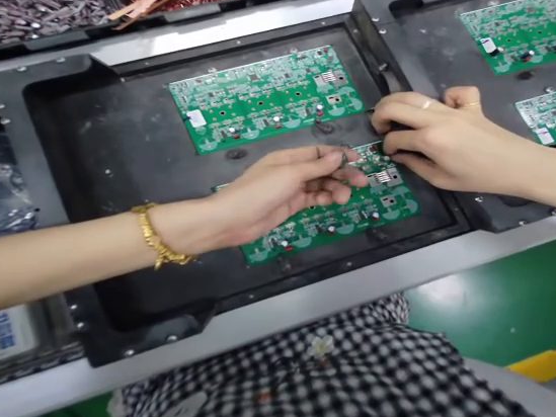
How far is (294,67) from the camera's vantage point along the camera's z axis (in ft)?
0.887

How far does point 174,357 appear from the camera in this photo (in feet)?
1.023

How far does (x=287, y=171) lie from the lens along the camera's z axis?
0.693ft

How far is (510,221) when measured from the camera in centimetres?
23.3

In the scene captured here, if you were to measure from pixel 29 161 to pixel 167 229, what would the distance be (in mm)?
143

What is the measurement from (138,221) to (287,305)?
0.168 metres

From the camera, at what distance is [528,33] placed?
0.244 m

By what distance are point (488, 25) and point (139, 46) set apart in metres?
0.343

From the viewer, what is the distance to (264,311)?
0.314m

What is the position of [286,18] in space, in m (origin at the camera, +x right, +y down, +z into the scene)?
(0.005, -0.236, 0.255)

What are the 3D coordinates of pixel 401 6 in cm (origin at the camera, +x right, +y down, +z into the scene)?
(12.2, -26.8, 25.2)

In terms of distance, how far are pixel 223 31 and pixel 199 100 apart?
0.089 metres

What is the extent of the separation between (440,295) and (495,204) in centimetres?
97.2

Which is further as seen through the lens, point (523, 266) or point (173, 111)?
point (523, 266)

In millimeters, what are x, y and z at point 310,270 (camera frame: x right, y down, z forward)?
(30, 64, 290)

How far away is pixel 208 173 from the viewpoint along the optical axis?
0.294 metres

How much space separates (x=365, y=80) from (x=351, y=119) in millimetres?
52

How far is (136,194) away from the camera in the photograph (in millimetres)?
306

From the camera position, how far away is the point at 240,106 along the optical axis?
281mm
